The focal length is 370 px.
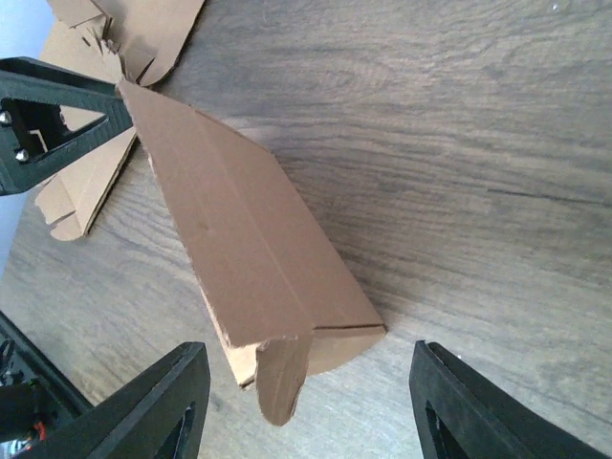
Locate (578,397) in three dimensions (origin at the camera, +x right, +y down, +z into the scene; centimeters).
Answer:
(13.7, 8.4, 18.5)

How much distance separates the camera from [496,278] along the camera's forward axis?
0.215 metres

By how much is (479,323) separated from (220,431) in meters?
0.224

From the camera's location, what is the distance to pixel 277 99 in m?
0.338

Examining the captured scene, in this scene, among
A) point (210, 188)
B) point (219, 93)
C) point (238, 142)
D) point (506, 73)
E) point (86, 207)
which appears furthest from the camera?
point (86, 207)

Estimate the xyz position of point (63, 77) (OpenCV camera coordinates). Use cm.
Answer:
(-16.0, -10.1, 24.5)

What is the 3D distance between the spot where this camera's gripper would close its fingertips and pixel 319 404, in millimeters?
189

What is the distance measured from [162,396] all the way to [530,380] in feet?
0.658

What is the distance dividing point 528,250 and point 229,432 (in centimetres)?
25.9

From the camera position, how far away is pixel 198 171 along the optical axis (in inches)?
7.94

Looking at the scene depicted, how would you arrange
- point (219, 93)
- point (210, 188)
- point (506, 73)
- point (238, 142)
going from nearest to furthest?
point (210, 188), point (506, 73), point (238, 142), point (219, 93)

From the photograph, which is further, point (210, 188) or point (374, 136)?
point (374, 136)

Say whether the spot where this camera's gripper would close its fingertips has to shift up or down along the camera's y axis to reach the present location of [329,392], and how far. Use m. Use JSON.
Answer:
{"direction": "down", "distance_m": 0.079}

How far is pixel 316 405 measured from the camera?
0.263 m

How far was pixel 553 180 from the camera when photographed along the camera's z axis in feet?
0.682

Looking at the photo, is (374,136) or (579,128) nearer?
(579,128)

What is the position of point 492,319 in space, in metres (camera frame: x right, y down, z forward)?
(0.108, 0.052, 0.212)

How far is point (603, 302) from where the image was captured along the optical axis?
0.610 feet

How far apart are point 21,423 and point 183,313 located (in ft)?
0.875

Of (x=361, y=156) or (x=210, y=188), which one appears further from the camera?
(x=361, y=156)

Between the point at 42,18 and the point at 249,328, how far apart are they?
76.4 cm

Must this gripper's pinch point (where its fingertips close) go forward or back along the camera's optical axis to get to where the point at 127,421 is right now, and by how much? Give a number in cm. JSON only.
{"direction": "back", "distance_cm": 3.5}

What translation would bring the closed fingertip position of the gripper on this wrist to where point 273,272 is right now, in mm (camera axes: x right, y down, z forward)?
(-16, -13, 89)

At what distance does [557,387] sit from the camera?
19.0 cm

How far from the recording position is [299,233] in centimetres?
24.6

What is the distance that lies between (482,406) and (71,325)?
1.722ft

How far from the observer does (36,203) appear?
0.534 metres
